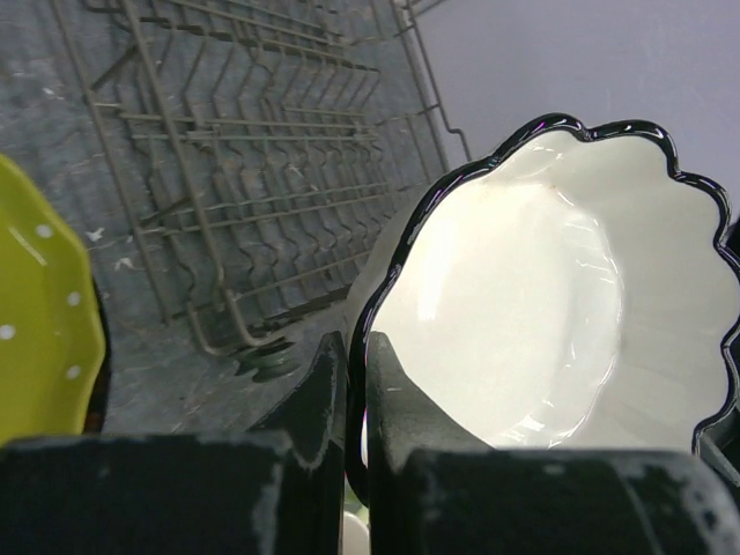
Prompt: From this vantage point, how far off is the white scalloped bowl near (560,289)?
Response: 183 millimetres, roughly.

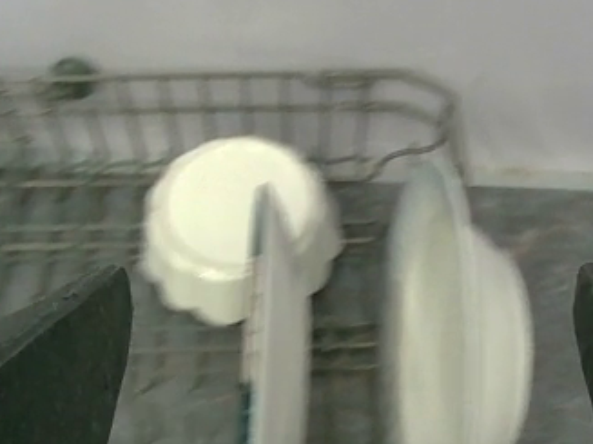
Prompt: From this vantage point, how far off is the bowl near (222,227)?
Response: 529 millimetres, roughly.

